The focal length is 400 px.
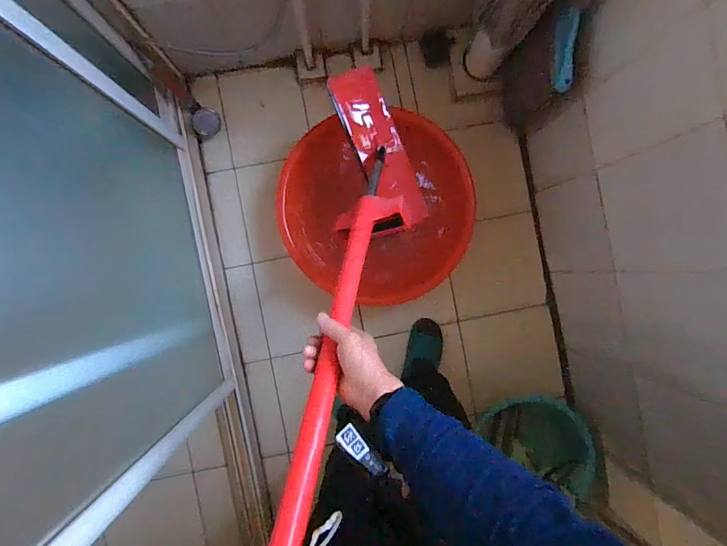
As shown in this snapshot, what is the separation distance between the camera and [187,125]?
113.4 cm

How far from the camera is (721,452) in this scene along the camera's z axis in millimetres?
771

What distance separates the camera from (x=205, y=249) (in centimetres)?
110.4

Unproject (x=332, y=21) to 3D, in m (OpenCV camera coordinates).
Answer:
(-0.076, -0.627, 1.004)

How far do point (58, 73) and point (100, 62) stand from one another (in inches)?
11.42

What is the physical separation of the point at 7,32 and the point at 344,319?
0.643 metres

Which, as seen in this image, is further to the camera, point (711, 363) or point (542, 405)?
point (542, 405)

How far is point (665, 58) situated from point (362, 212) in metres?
0.603

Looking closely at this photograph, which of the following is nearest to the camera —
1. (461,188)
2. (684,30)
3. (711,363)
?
(684,30)

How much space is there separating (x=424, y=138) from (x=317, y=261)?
0.480 metres

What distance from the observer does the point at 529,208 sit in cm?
123.0

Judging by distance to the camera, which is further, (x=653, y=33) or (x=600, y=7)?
(x=600, y=7)

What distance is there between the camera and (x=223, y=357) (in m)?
1.110

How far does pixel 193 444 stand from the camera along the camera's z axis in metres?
1.136

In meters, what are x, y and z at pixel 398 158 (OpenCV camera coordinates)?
(0.081, -0.263, 0.923)

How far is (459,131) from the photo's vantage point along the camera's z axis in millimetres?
1268

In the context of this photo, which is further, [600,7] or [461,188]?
[461,188]

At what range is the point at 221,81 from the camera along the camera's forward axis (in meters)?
1.111

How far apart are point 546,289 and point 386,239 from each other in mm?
540

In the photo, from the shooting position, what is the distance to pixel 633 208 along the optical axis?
86.7 cm

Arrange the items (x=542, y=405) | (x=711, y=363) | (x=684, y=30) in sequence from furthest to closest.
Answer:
(x=542, y=405) > (x=711, y=363) > (x=684, y=30)

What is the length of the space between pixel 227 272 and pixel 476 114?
87.7cm

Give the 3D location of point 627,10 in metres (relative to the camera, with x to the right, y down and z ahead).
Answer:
(0.503, -0.499, 0.765)
